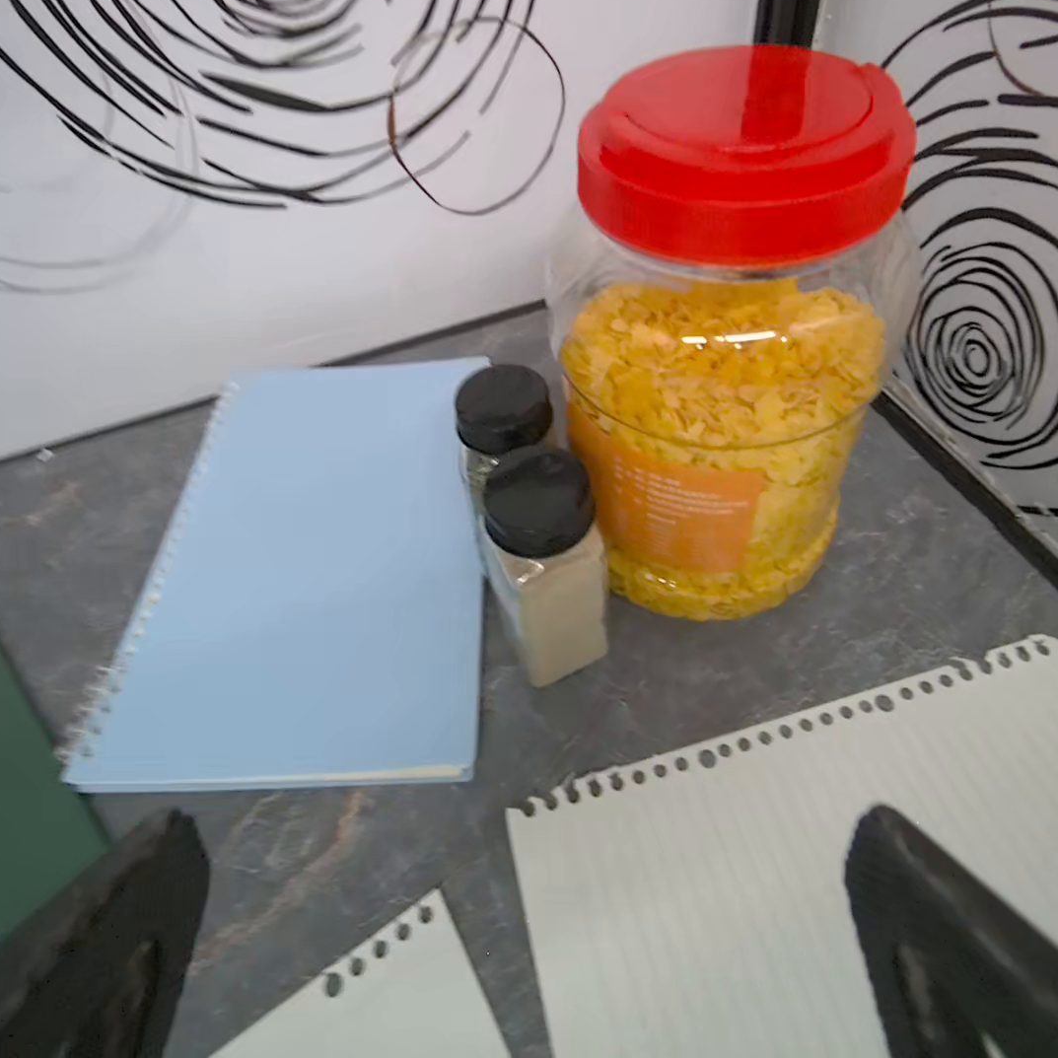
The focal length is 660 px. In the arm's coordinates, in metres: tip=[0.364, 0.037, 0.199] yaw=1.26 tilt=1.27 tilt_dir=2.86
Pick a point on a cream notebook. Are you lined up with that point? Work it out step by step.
Cream notebook: pixel (679, 858)
Where the gripper would land if lowered vertically: (586, 1051)
Gap right in the picture: about 0.039 m
Gap up in the picture: about 0.054 m
Picture right, in the arm's axes = (cos(yaw), sin(yaw)) = (cos(1.26), sin(1.26)) = (0.306, 0.952)
Picture up, in the arm's axes = (-sin(yaw), cos(yaw)) = (-0.952, 0.306)
Move = gap right * picture right + gap up * picture up = 0.039 * (0.306, 0.952) + 0.054 * (-0.952, 0.306) = (-0.039, 0.054) m
New position = tip + move = (0.364, 0.037) + (-0.039, 0.054) = (0.325, 0.091) m
Length of the move = sqrt((-0.039)^2 + 0.054^2) = 0.067 m
Lined up (within 0.02 m)? 0.067 >= 0.02, so no
